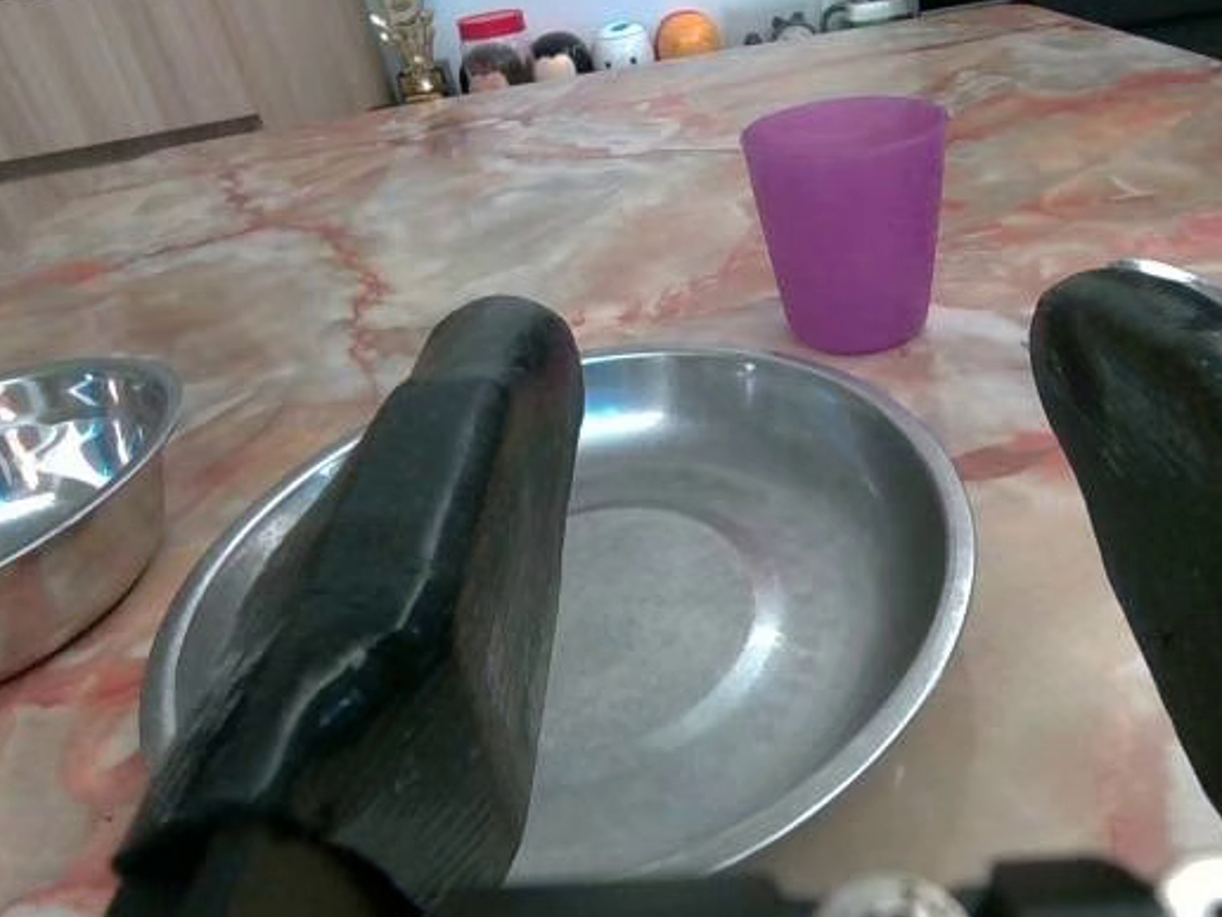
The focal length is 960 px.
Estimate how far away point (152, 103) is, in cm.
95.3
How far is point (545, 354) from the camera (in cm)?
8.5
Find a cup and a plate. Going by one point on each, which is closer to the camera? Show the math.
Cup: at (849, 219), depth ≈ 30.8 cm
Plate: at (619, 621), depth ≈ 23.9 cm
Compare the depths: 23.9 < 30.8
Closer to the camera: plate
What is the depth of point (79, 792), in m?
0.22
